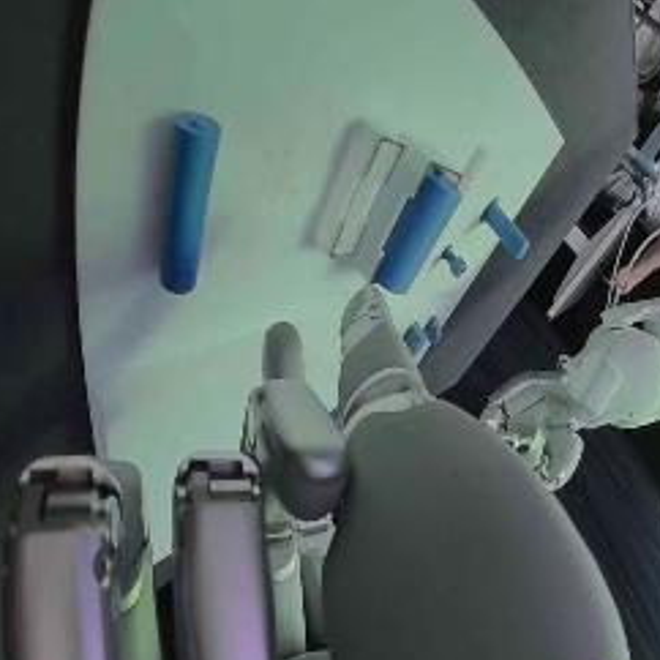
<question>i need the depth for the spot at pixel (252, 115)</question>
<answer>12.6 centimetres</answer>
<question>Is the camera closer to the spot at pixel (394, 184) than to the spot at pixel (604, 486)?</question>
<answer>yes</answer>
<question>Compare the spot at pixel (323, 140) with the spot at pixel (440, 197): which one is closer to the camera?</question>
<answer>the spot at pixel (323, 140)</answer>
<question>Please report the distance between the lens and the spot at pixel (527, 396).</question>
<answer>39.7 centimetres</answer>
<question>Please report the distance between the lens and the spot at pixel (325, 315).</question>
<answer>24.6 centimetres</answer>
<question>Find the real distance, not the image one, between the spot at pixel (604, 486) and the spot at pixel (527, 396).</question>
<answer>169.7 centimetres</answer>
